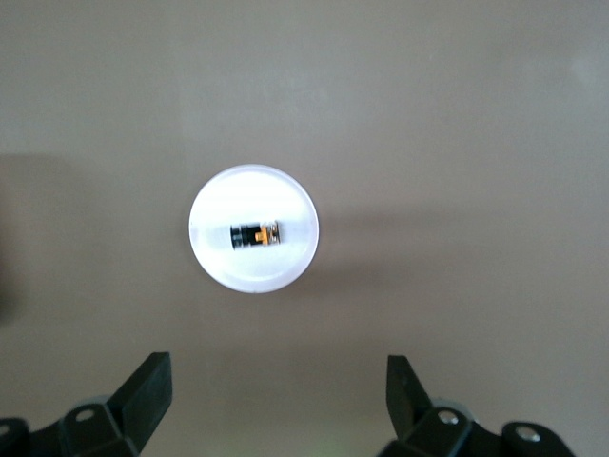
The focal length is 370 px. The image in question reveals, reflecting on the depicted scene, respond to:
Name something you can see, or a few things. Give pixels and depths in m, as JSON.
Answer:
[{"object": "switch", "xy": [255, 233], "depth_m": 0.517}]

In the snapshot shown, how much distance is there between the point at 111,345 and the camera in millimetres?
582

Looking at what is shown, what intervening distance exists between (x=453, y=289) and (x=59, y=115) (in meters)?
0.629

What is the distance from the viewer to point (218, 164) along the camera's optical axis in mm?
527

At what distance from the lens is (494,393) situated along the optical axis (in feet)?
1.995

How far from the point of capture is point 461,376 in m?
0.601

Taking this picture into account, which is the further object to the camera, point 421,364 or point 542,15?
point 421,364

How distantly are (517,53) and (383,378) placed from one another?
1.707ft

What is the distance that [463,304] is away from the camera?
1.886 ft

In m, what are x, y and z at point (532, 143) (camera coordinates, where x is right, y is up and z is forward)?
(0.325, 0.125, 0.525)

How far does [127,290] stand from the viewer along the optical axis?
56.4 centimetres

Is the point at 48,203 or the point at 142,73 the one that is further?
the point at 48,203

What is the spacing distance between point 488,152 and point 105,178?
55.4 centimetres

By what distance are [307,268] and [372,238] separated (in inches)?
4.23

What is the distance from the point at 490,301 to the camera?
0.574 metres

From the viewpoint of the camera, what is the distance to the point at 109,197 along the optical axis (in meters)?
0.534

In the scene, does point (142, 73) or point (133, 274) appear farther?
point (133, 274)

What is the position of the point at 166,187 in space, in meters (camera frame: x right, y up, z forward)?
(-0.204, 0.063, 0.532)
